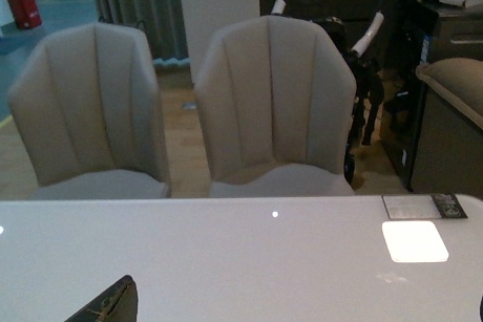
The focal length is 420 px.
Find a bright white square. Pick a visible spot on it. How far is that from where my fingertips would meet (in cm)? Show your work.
Where the fingertips would meet: at (307, 293), depth ≈ 10.0 cm
Bright white square: at (413, 241), depth ≈ 68.3 cm
Forward = object depth − fingertip depth = 68.3 − 10.0 = 58.3 cm
Right of the fingertips ≈ 21.9 cm
Down from the fingertips ≈ 4.6 cm
Distance = √(forward² + right² + down²) = √(58.3² + 21.9² + 4.6²) = 62.4 cm
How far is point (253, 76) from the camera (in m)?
1.110
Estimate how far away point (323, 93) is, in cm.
111.0
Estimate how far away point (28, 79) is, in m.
1.103
